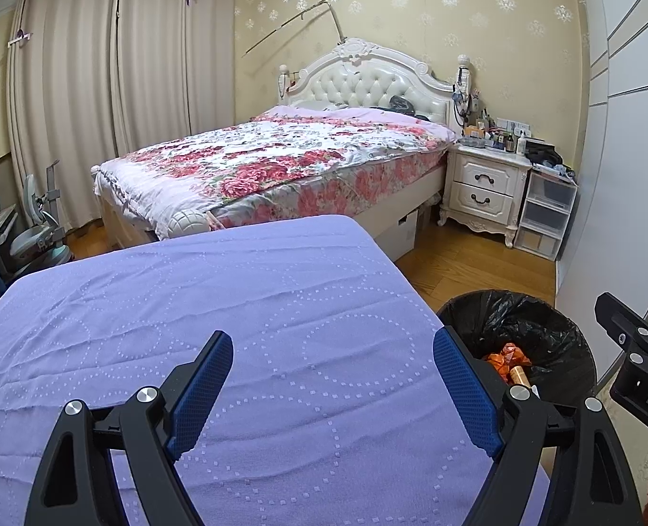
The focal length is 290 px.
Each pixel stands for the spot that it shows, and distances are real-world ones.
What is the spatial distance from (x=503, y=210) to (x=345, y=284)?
5.311 ft

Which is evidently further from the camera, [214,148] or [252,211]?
[214,148]

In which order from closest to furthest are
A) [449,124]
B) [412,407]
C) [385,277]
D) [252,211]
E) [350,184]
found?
[412,407] < [385,277] < [252,211] < [350,184] < [449,124]

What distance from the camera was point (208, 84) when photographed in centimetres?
248.9

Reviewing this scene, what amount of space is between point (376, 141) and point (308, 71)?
5.796ft

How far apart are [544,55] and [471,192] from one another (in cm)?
121.1

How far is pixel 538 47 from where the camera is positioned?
3.737ft

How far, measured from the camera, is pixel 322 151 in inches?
38.20

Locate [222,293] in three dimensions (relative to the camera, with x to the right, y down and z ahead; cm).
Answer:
(-12.2, 3.6, 33.5)

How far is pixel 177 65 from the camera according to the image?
2125 millimetres

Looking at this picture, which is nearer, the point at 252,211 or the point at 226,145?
the point at 252,211

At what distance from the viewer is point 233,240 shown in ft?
1.47

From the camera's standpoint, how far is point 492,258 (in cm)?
150.7

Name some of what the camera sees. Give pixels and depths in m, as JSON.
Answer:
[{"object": "white nightstand", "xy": [485, 190], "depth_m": 1.539}, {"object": "purple cloth", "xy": [233, 318], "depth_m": 0.298}, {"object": "wooden floor", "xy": [471, 261], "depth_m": 1.488}, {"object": "bin", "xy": [561, 356], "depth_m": 0.326}, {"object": "bed", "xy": [281, 162], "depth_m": 0.838}]

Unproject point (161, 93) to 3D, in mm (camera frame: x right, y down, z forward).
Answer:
(-1587, -1622, 2141)

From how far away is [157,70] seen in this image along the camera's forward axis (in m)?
1.99

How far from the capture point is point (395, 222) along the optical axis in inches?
53.77

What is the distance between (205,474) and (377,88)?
2459 millimetres
